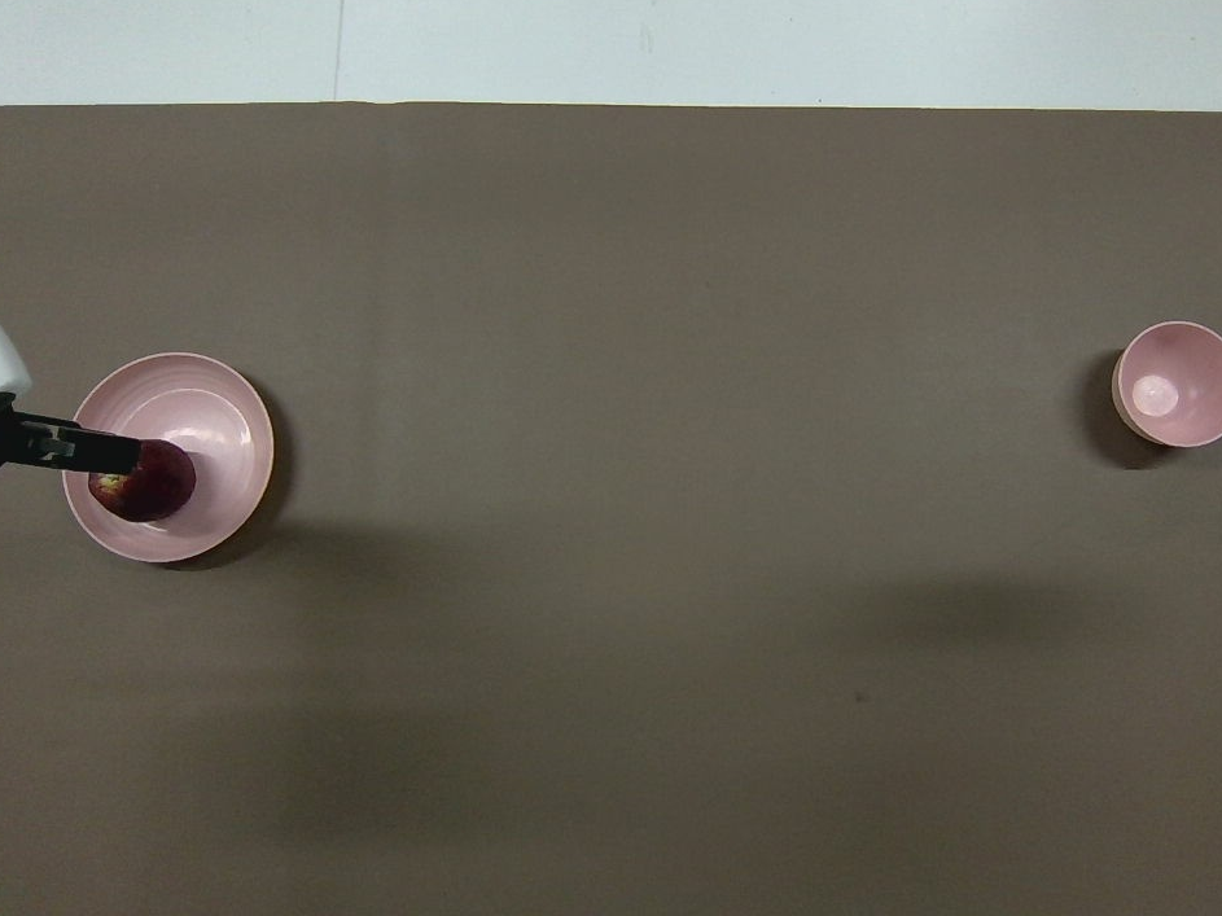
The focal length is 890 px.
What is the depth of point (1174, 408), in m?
0.888
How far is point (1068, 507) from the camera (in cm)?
88.1
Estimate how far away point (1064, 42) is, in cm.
94.9
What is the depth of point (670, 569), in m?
0.863
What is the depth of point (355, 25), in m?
0.938
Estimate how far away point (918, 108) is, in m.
0.936
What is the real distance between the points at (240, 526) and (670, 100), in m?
0.608
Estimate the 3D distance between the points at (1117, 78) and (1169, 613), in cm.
56.0
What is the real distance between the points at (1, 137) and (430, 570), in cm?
64.8
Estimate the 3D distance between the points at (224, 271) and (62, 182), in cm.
20.8
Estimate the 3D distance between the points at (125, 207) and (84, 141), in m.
0.088
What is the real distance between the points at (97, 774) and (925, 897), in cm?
77.4
